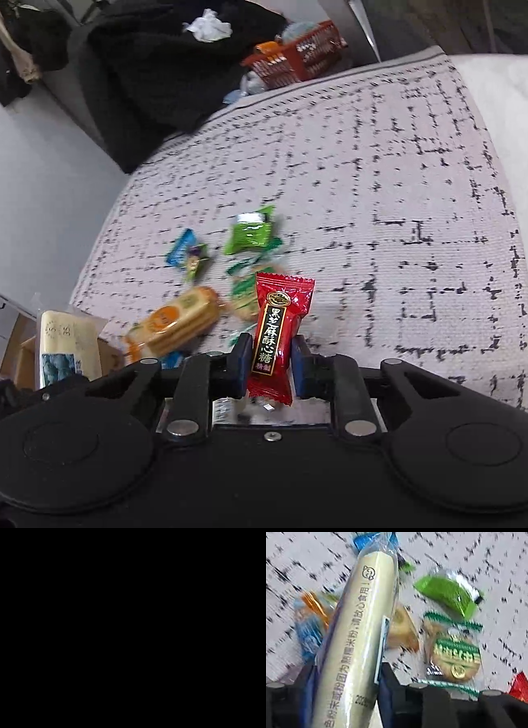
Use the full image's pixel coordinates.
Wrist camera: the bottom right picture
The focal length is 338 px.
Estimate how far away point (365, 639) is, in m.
0.133
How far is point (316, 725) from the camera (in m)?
0.115
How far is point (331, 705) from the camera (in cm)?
11.8
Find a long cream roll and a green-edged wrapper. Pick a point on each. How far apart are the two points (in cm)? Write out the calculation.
Long cream roll: at (359, 646), depth: about 13.1 cm
Green-edged wrapper: at (453, 655), depth: about 27.4 cm
Offset in the image plane: about 9.3 cm
Depth offset = 27.4 - 13.1 = 14.3 cm
Straight-line distance = sqrt(offset in the image plane^2 + depth offset^2) = sqrt(9.3^2 + 14.3^2) = 17.1 cm
